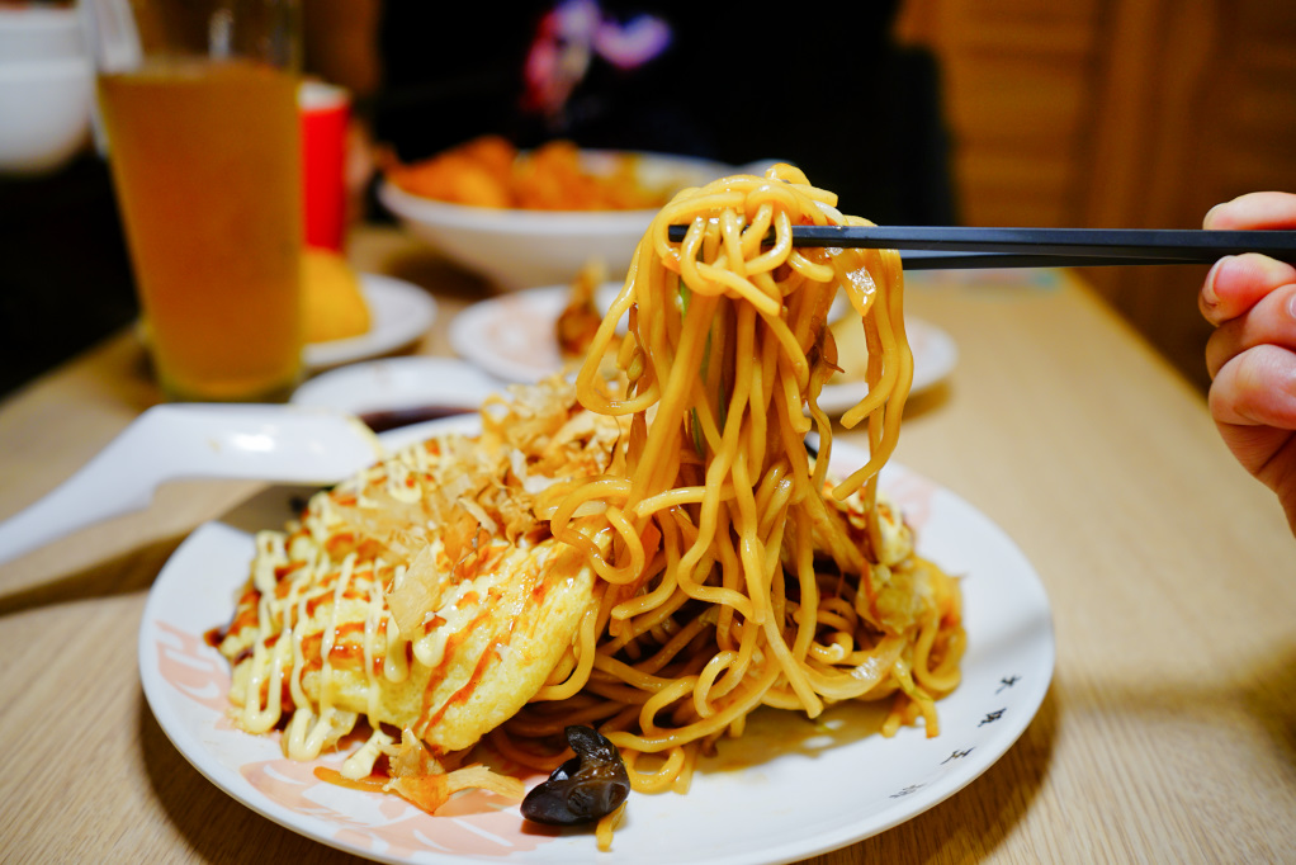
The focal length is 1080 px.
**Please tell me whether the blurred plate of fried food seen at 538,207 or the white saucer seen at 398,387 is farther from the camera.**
blurred plate of fried food

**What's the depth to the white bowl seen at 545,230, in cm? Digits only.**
56.0

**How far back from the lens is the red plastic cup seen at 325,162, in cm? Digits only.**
57.3

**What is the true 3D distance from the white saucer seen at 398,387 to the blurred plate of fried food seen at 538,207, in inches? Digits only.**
7.3

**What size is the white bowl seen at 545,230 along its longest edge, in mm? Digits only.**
192

